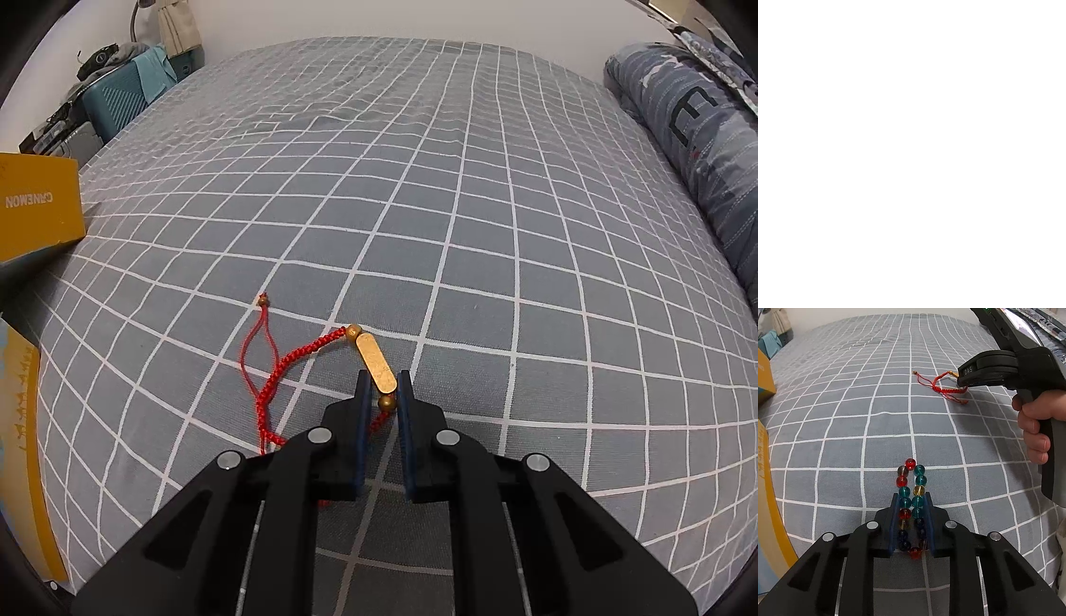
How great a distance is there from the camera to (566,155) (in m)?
0.301

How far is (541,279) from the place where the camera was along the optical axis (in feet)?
0.571

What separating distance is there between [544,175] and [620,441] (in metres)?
0.272

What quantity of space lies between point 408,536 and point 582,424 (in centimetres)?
10.2

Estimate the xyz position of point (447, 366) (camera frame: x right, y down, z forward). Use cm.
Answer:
(3.0, 2.8, 13.9)

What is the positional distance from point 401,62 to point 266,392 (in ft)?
2.359

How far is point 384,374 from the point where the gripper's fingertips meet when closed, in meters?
0.014

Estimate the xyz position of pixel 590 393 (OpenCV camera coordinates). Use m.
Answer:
(0.111, 0.046, 0.127)

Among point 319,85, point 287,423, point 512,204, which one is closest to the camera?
point 287,423

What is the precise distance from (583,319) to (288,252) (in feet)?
0.647

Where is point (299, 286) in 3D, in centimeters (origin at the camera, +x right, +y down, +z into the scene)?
(-5.2, -1.3, 16.8)

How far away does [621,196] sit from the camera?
0.847ft

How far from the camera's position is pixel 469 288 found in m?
0.168

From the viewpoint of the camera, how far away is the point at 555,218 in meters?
0.218

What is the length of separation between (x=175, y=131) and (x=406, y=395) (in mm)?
651

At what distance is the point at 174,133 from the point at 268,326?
1.805 feet

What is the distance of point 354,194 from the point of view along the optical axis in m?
0.223

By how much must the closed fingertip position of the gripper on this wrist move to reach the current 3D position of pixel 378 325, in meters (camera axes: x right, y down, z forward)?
(-0.006, -0.028, 0.023)

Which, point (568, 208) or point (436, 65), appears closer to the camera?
point (568, 208)

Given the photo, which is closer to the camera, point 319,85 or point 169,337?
point 169,337

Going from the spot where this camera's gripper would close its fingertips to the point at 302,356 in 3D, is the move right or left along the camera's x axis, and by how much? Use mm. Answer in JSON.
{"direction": "left", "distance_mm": 44}

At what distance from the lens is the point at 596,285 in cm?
17.3

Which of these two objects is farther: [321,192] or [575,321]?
[321,192]

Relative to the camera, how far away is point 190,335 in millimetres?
146

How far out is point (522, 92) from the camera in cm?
42.3

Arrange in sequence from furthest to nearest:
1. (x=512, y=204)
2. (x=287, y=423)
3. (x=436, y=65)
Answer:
(x=436, y=65), (x=512, y=204), (x=287, y=423)

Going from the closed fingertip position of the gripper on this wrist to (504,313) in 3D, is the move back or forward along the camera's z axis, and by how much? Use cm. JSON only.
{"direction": "forward", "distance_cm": 2.9}
